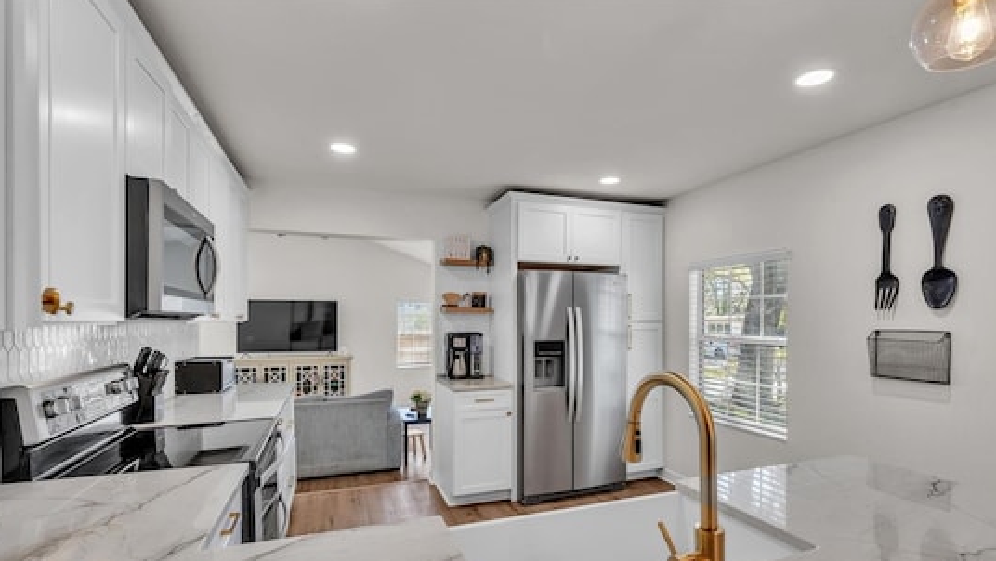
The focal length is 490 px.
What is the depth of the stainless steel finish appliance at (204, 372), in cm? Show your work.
Edges: (173, 376), (235, 373)
True size ≈ 35.7 cm
Size in pixels = sqrt((235 - 173)^2 + (376 - 373)^2) = 62 px
Depth = focal length * true size / size in pixels = 490 * 35.7 / 62 = 282.1 cm
